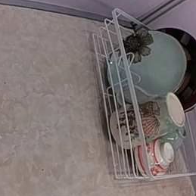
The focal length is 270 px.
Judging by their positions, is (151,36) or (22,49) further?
(151,36)

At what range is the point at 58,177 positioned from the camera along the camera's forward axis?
45.9cm

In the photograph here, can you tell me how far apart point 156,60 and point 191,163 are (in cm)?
40.4

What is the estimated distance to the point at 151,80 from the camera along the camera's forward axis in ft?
2.049

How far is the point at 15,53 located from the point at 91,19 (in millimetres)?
315

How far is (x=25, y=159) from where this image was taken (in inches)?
16.82

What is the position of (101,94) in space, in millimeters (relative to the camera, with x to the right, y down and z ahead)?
(7, -7, 639)

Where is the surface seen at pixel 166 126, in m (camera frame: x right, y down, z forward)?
(0.133, 0.054, 0.505)

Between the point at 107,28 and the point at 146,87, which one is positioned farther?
the point at 107,28

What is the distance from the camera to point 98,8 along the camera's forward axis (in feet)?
2.562

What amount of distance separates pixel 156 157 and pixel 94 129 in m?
0.154

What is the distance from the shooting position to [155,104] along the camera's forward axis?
51.0 cm

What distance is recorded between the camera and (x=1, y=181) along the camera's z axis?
37.9 centimetres

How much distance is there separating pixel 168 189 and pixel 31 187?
0.428m

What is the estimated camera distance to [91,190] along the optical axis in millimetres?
502

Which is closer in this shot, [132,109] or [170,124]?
[170,124]

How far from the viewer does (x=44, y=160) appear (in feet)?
1.485
